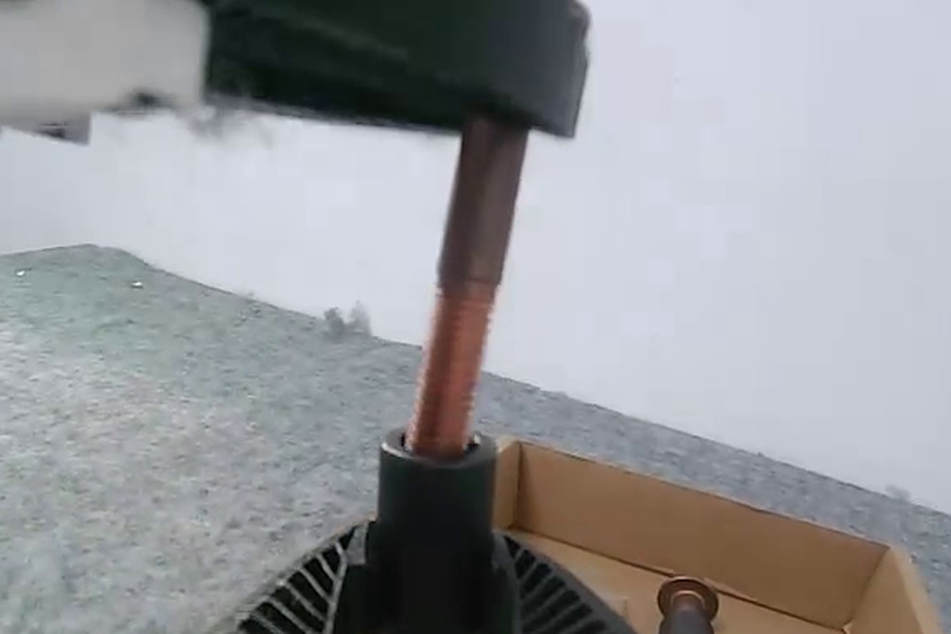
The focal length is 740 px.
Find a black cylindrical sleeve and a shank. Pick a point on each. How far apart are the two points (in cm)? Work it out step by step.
Black cylindrical sleeve: at (434, 523), depth ≈ 11.1 cm
Shank: at (462, 308), depth ≈ 10.7 cm
Gap in the image plane ≈ 3.2 cm
Depth gap = 11.1 - 10.7 = 0.4 cm
Distance = √(gap in the image plane² + depth gap²) = √(3.2² + 0.4²) = 3.2 cm
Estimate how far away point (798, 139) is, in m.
0.354
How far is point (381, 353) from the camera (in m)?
0.477
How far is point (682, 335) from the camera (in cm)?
40.9
